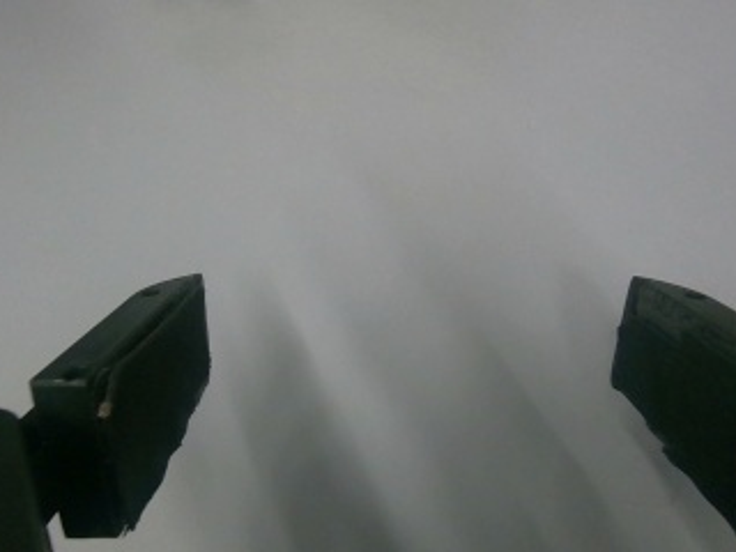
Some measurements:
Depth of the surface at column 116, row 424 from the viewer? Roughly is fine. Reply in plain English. The camera's distance to the surface at column 116, row 424 comes out to 0.06 metres.
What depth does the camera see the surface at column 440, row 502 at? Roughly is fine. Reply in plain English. The camera sees the surface at column 440, row 502 at a depth of 0.11 metres.
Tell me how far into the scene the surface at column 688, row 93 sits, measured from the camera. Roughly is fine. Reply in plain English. The estimated depth of the surface at column 688, row 93 from the camera is 0.17 metres.
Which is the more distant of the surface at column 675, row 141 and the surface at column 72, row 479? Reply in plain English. Of the pair the surface at column 675, row 141 and the surface at column 72, row 479, the one farther out is the surface at column 675, row 141.
